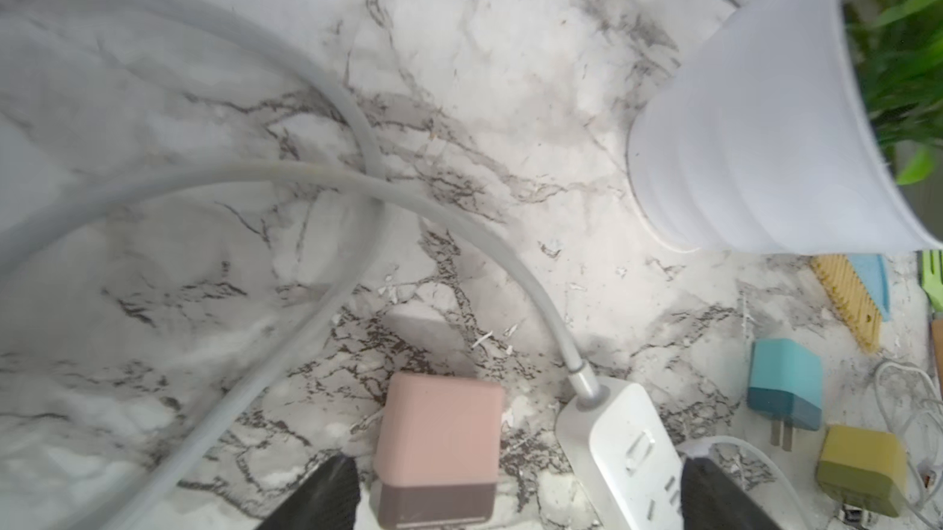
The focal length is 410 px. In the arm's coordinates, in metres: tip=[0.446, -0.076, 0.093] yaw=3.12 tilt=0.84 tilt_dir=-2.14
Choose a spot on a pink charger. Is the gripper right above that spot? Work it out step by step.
Pink charger: at (439, 445)
Going straight down, the gripper lands at: (435, 429)
Offset right in the picture ≈ 0.001 m
Offset up in the picture ≈ -0.006 m
Picture right, in the arm's axes = (cos(yaw), sin(yaw)) = (cos(3.12), sin(3.12)) = (-1.000, 0.022)
Picture up, in the arm's axes = (-sin(yaw), cos(yaw)) = (-0.022, -1.000)
Move = offset right × picture right + offset up × picture up = 0.001 × (-1.000, 0.022) + (-0.006) × (-0.022, -1.000) = (-0.001, 0.006) m
New position = tip + move = (0.446, -0.076) + (-0.001, 0.006) = (0.445, -0.070) m
Distance to move = √((-0.001)² + 0.006²) = 0.006 m
Lined up (within 0.02 m)? 0.006 < 0.02, so yes
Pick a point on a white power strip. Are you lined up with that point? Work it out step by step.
White power strip: at (626, 470)
Going straight down, the gripper lands at: (435, 429)
Offset right in the picture ≈ 0.089 m
Offset up in the picture ≈ -0.025 m
Picture right, in the arm's axes = (cos(yaw), sin(yaw)) = (cos(3.12), sin(3.12)) = (-1.000, 0.022)
Picture up, in the arm's axes = (-sin(yaw), cos(yaw)) = (-0.022, -1.000)
Move = offset right × picture right + offset up × picture up = 0.089 × (-1.000, 0.022) + (-0.025) × (-0.022, -1.000) = (-0.088, 0.027) m
New position = tip + move = (0.446, -0.076) + (-0.088, 0.027) = (0.358, -0.049) m
Distance to move = √((-0.088)² + 0.027²) = 0.092 m
Lined up (within 0.02 m)? 0.092 ≥ 0.02, so no
